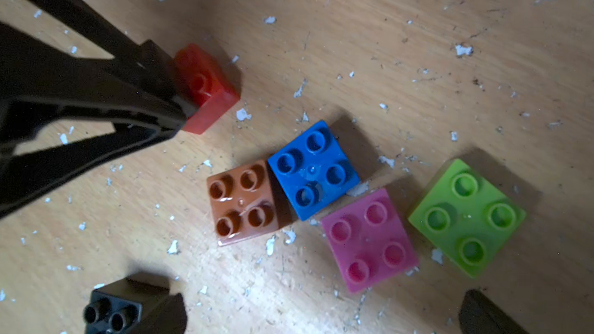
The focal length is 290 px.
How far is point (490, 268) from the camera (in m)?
0.126
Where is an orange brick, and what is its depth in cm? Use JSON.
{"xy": [248, 213], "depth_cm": 12.8}
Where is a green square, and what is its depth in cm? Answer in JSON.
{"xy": [463, 215], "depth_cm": 11.3}
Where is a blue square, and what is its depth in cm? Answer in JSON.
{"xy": [311, 167], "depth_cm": 12.8}
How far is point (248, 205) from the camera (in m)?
0.133
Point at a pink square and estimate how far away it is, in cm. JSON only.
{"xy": [366, 233], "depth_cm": 12.1}
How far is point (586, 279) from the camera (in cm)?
11.8
